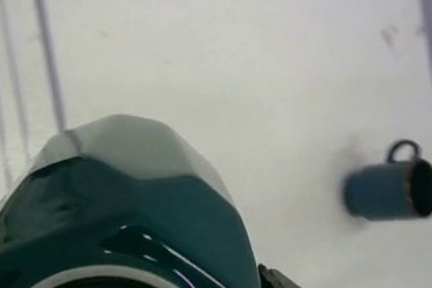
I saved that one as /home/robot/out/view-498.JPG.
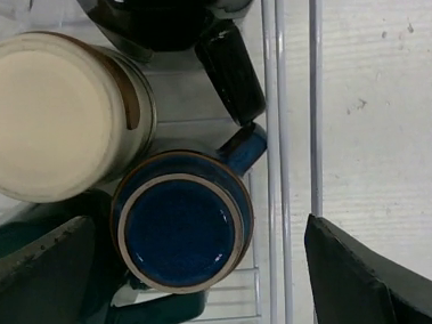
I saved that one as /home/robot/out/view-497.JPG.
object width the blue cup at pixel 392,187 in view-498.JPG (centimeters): 9
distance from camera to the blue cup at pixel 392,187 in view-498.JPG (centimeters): 54
